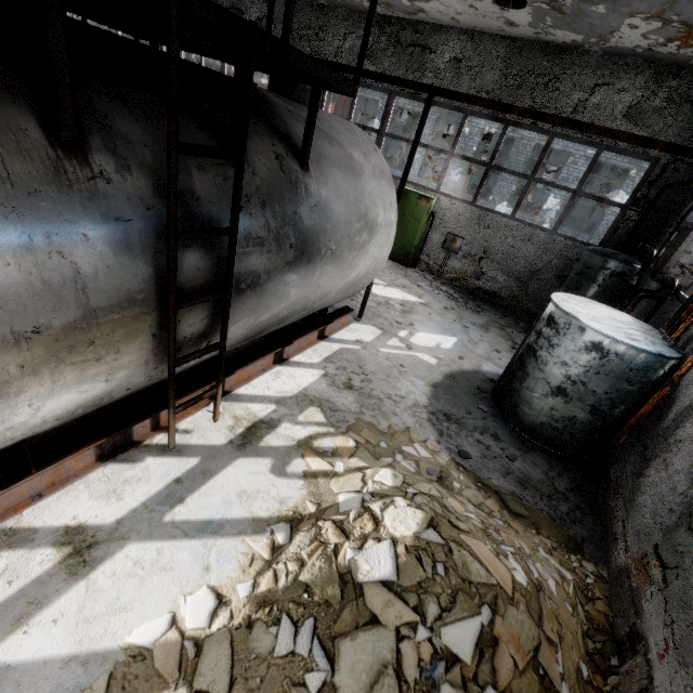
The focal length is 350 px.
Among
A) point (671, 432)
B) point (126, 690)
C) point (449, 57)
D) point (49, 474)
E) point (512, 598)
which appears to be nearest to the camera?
point (126, 690)

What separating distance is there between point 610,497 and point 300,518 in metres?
4.47

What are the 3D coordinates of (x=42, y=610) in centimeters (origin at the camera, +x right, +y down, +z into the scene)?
(-229, 199, 261)

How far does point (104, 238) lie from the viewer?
7.80 ft

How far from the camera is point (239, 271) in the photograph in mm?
3514

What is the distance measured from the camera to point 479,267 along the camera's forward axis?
39.5ft

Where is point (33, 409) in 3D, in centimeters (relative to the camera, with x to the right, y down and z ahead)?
(-228, 46, 252)

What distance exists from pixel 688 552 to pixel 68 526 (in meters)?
5.73

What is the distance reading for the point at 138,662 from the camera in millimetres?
2504

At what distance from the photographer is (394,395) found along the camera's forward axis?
19.8 ft

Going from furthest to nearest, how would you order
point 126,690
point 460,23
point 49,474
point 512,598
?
point 460,23 → point 49,474 → point 512,598 → point 126,690

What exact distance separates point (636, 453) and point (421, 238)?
9.44 metres

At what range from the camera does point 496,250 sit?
1159cm

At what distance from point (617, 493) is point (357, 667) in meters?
4.45

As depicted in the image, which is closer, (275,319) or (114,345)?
(114,345)

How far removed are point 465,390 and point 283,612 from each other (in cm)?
508

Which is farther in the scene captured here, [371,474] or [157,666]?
[371,474]

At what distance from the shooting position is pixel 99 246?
236 centimetres

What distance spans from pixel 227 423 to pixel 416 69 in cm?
1236

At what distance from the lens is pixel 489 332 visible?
961cm

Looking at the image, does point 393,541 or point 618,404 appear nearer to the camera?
point 393,541

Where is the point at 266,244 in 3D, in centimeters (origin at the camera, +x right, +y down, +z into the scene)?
(-85, -110, 372)

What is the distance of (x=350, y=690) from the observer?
234cm
